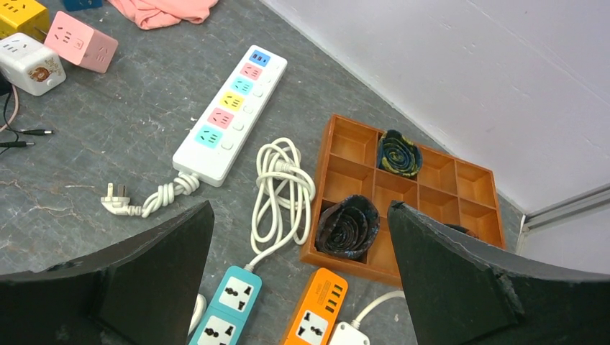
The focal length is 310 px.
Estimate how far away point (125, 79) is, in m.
0.519
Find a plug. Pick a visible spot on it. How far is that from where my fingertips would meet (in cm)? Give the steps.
Where the fingertips would meet: at (300, 208), depth ≈ 15.0 cm
Plug: at (30, 62), depth ≈ 42.1 cm
Ahead = object depth − fingertip depth = 42.1 − 15.0 = 27.1 cm
Right of the fingertips ≈ -37.0 cm
Down from the fingertips ≈ -16.8 cm
Distance = √(ahead² + right² + down²) = √(27.1² + (-37.0)² + (-16.8)²) = 48.8 cm
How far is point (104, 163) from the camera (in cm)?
44.3
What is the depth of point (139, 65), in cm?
54.0
